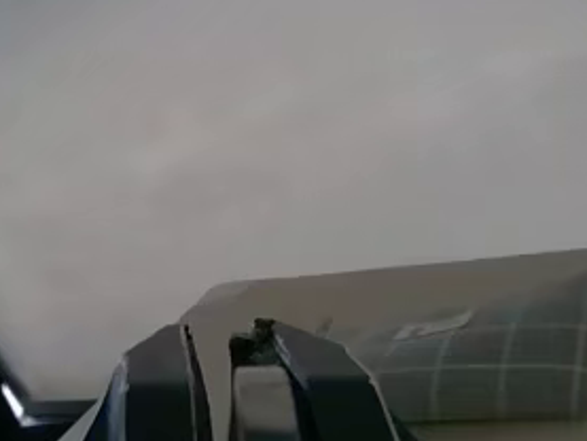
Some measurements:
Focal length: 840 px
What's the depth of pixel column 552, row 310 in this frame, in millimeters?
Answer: Depth: 545 mm.
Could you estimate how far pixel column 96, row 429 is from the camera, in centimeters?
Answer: 7.6 cm.
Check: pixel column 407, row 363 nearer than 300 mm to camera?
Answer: nope
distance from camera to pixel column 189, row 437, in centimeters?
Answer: 7.1 cm.
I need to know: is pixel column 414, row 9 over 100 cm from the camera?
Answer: nope
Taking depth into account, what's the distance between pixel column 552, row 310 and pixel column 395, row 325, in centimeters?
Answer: Around 11.7 cm, point to point.
